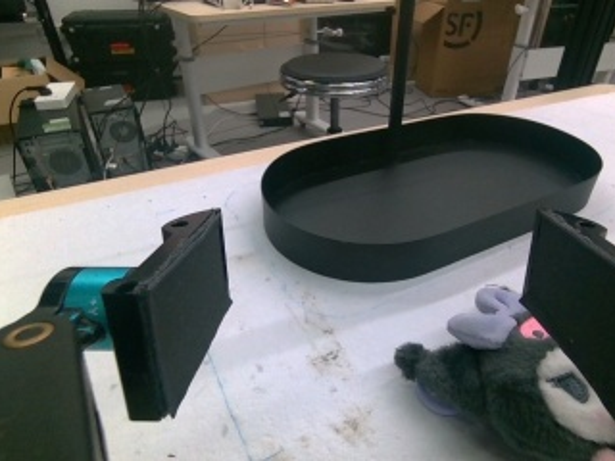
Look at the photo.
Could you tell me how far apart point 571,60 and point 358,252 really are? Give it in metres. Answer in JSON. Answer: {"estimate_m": 1.40}
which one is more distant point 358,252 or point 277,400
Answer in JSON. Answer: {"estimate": "point 358,252"}
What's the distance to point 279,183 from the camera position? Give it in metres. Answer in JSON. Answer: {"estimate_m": 0.34}
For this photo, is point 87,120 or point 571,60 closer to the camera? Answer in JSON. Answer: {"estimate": "point 571,60"}
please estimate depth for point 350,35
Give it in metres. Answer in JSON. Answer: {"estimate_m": 2.52}
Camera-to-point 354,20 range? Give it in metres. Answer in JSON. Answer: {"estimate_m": 2.48}
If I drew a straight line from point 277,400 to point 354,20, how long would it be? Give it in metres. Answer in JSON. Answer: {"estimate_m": 2.67}
